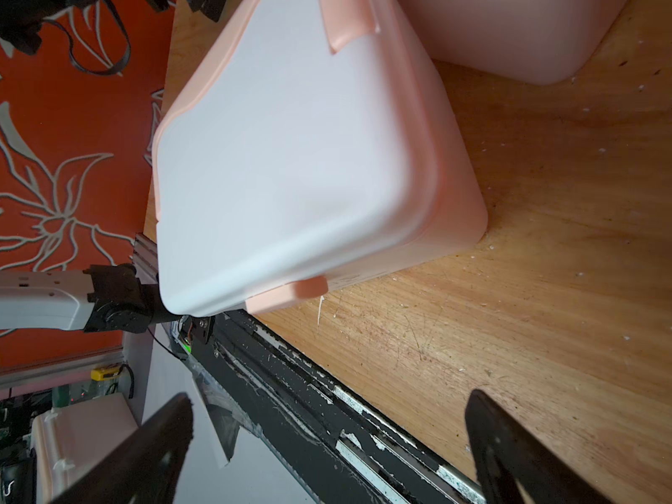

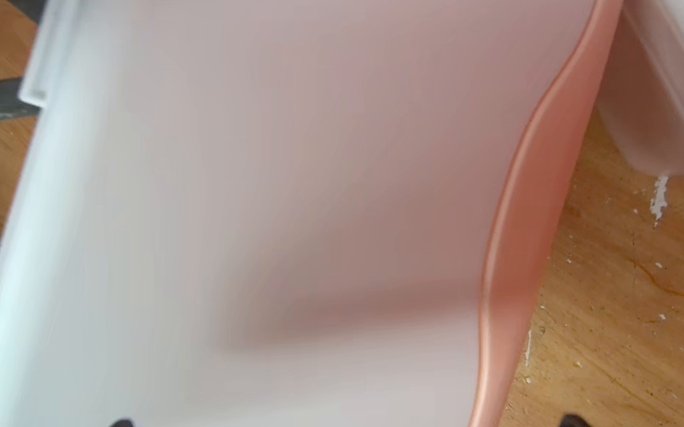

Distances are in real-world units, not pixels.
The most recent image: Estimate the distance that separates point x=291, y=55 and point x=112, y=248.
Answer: ~5.6 cm
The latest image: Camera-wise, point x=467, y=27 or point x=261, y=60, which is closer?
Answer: point x=261, y=60
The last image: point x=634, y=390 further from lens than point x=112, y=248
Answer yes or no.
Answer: yes
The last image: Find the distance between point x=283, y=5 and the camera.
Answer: ~10.6 cm
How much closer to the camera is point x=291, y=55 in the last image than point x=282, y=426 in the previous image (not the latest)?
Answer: 24.1 cm
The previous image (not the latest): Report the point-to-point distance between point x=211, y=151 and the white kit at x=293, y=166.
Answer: ~7.7 cm
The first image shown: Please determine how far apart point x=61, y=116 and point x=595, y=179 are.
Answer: ~82.6 cm
